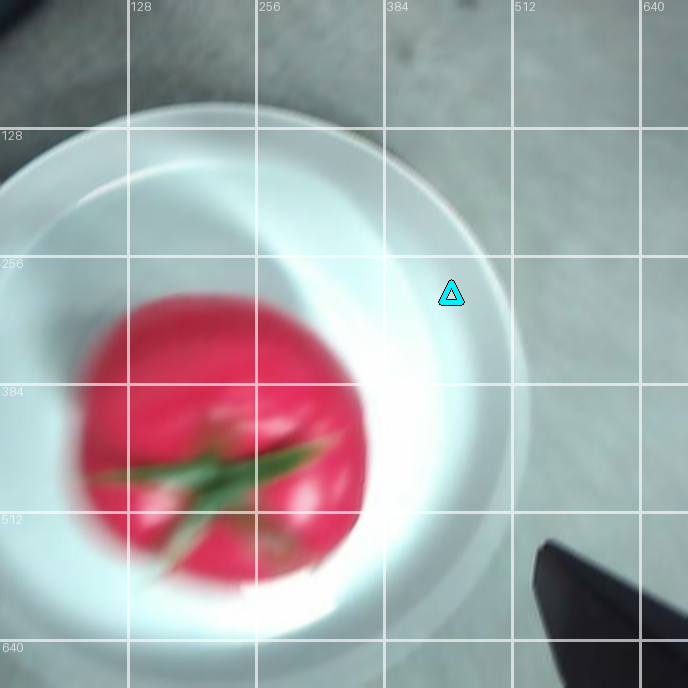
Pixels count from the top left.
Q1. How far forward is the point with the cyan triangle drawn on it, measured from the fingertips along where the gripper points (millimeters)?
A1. 128

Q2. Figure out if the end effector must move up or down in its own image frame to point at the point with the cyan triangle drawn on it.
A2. up

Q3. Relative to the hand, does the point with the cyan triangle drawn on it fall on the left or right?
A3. right

